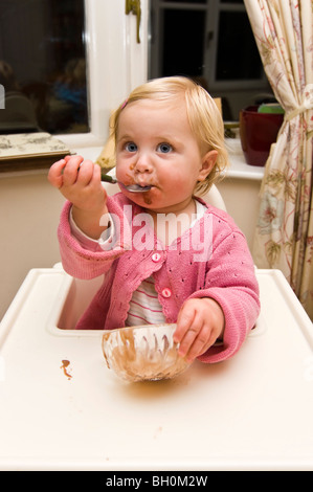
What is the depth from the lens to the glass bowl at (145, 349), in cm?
57.9
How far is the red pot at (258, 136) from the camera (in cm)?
164.6
